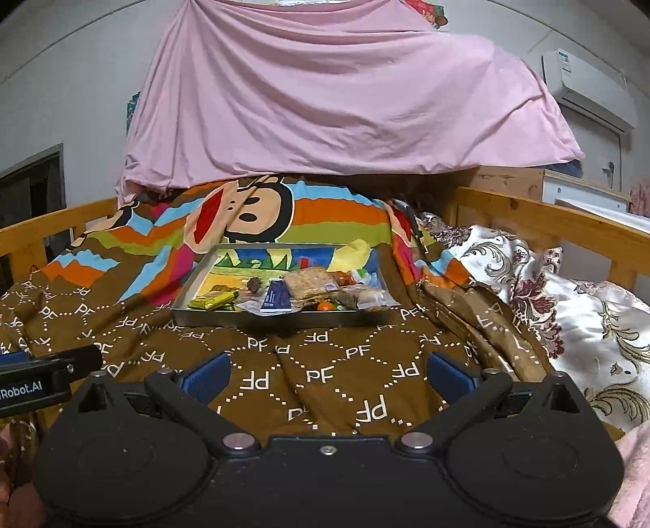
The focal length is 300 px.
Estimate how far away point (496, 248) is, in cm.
50.9
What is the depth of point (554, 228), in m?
0.44
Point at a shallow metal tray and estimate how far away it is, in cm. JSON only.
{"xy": [280, 319], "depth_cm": 44.9}
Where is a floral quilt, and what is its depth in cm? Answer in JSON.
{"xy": [569, 293], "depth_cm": 29.5}
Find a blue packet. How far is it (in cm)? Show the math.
Position in the image: (276, 297)
Endpoints: (265, 296), (290, 296)
Size in pixels = 290 - 265 = 25 px
Real size: about 4.1 cm
Depth = focal length * real size / size in pixels = 300 * 4.1 / 25 = 49.2 cm
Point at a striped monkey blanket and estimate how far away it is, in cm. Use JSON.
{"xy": [260, 215], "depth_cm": 75.8}
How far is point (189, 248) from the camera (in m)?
0.61
